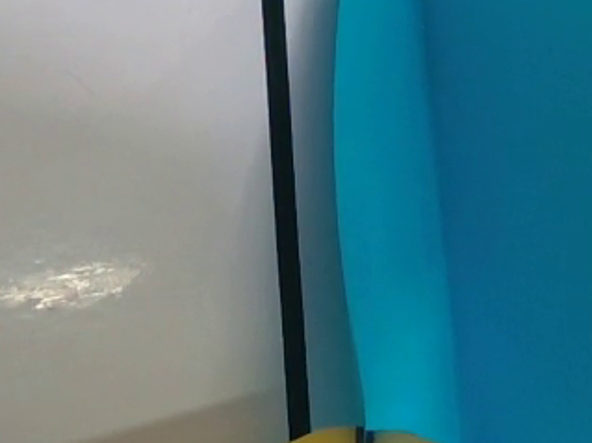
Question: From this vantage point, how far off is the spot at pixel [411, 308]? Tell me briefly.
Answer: Maybe 0.115m.

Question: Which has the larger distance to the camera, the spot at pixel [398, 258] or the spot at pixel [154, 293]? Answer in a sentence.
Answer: The spot at pixel [398, 258] is further away.

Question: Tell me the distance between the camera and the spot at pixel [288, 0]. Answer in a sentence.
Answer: That's 0.106m.

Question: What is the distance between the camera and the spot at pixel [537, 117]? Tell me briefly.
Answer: Approximately 0.104m.

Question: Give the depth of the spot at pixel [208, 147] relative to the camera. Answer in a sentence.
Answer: I'd say 0.098m.

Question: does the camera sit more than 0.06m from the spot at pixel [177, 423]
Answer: Yes.

